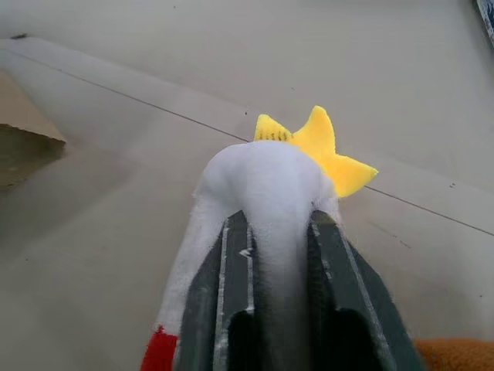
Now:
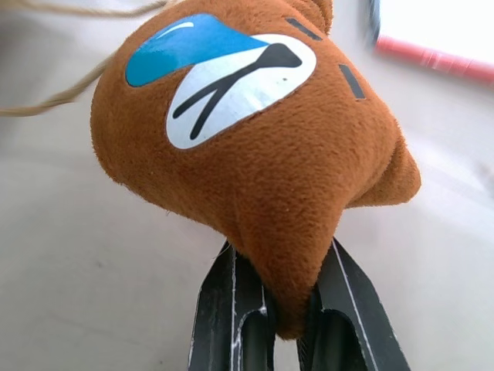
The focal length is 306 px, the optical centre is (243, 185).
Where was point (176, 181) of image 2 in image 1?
moved
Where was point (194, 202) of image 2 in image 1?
moved
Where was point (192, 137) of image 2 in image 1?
moved
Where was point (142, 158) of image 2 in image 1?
moved
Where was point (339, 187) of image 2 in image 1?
moved
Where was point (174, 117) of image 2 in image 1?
moved
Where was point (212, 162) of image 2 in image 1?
moved
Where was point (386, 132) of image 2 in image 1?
moved
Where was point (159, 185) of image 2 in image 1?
moved
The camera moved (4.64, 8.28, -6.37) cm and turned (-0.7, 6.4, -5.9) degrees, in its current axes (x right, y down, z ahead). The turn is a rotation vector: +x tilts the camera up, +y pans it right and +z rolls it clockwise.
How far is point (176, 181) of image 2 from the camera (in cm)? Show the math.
Match in image 1: it moved, so can't triangulate
Depth by eye: about 7.1 cm
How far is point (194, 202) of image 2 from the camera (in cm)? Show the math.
Match in image 1: it moved, so can't triangulate
Depth by eye: about 7.0 cm
